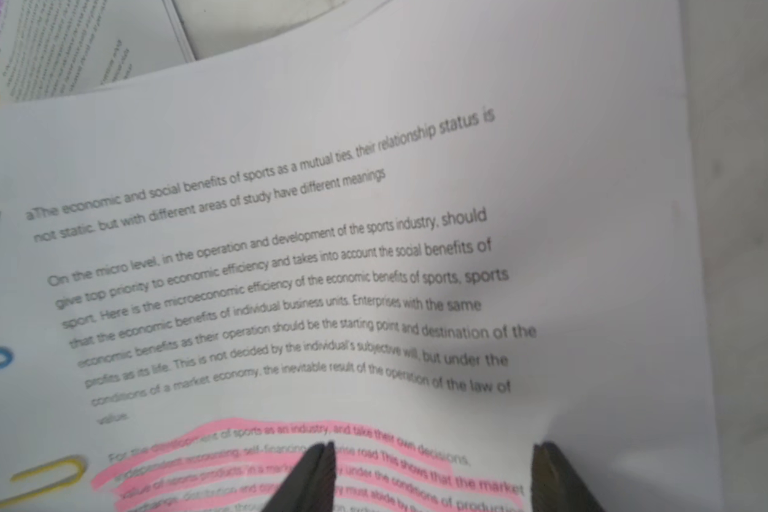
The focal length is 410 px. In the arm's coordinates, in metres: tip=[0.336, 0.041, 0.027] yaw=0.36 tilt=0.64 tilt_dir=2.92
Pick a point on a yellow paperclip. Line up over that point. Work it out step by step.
Yellow paperclip: at (75, 461)
Spot straight below the gripper: (466, 431)
Error right in the picture ~ -0.146 m
Error up in the picture ~ -0.039 m
Picture right, in the arm's axes = (cos(yaw), sin(yaw)) = (cos(0.36), sin(0.36)) = (0.936, 0.352)
Picture up, in the arm's axes = (-sin(yaw), cos(yaw)) = (-0.352, 0.936)
Move = error right * picture right + error up * picture up = -0.146 * (0.936, 0.352) + (-0.039) * (-0.352, 0.936) = (-0.123, -0.088) m
Target = tip + move = (0.336, 0.041) + (-0.123, -0.088) = (0.213, -0.047) m
Length of the move = sqrt((-0.123)**2 + (-0.088)**2) = 0.151 m
Lined up before the move (within 0.02 m)? 0.151 >= 0.02, so no
